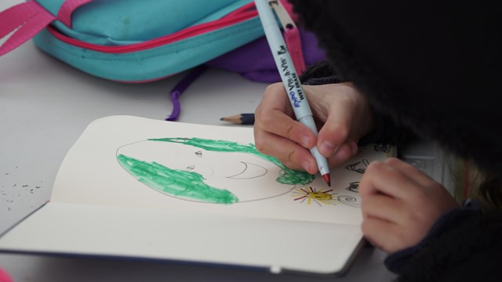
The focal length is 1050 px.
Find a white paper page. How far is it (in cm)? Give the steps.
Pixel: (204, 163)
Opposite edges: (65, 158), (357, 193)
Size in pixels = √((357 - 65)² + (193 - 158)²) = 294 px
Actual size ≈ 19.0 cm
Distance from the camera = focal length · actual size / size in pixels = 1050 · 19.0 / 294 = 67.9 cm
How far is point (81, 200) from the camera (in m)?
0.645
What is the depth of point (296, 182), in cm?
67.5
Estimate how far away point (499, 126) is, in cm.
51.7
